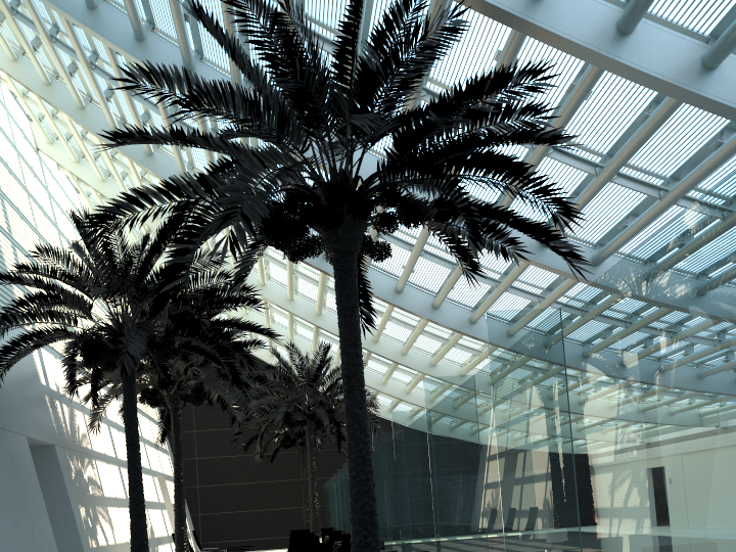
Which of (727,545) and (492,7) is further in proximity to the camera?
(492,7)

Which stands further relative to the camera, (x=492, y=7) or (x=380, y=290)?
(x=380, y=290)

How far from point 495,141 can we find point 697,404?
488 cm

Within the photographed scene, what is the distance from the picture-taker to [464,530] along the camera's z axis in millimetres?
8352

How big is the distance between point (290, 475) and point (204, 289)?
83.7 feet

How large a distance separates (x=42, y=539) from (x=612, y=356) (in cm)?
1272

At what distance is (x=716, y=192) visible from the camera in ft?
12.8

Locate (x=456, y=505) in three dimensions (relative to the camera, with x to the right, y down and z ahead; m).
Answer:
(0.86, 2.20, 8.41)

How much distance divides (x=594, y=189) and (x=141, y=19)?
7.90m

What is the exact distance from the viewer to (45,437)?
17441mm

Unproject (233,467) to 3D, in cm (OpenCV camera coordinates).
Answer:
(-591, 834, 3832)

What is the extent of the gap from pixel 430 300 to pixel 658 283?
1708cm

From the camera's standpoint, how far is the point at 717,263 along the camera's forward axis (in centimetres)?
389

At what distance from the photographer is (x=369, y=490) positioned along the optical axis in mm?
8843

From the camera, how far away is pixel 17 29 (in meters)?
19.8

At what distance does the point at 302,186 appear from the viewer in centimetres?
966

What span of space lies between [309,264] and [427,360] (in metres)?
7.17

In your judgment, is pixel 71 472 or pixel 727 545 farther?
pixel 71 472

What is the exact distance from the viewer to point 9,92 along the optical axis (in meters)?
26.6

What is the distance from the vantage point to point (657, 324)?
4479 mm

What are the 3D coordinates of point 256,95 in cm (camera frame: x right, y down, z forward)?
(-102, -159, 853)

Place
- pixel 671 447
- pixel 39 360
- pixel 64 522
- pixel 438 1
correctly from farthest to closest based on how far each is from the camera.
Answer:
pixel 39 360 > pixel 64 522 > pixel 438 1 > pixel 671 447

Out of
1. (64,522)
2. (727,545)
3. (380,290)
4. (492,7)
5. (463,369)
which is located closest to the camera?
(727,545)
